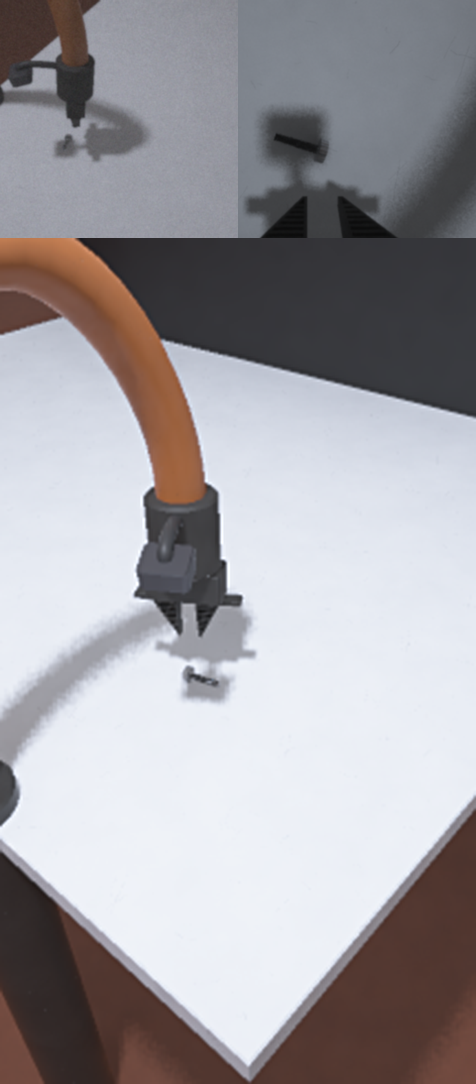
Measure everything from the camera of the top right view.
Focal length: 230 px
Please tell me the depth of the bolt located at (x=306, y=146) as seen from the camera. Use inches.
Close to 6.9 inches.
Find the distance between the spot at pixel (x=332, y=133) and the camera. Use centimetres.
That's 19.0 centimetres.
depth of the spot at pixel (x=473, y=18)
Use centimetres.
I'd say 19.1 centimetres.
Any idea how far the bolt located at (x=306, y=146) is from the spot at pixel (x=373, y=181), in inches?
Best guess: 2.8 inches.
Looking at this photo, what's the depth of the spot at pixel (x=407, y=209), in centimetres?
Approximately 22.5 centimetres.
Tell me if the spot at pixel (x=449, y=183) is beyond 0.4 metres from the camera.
no
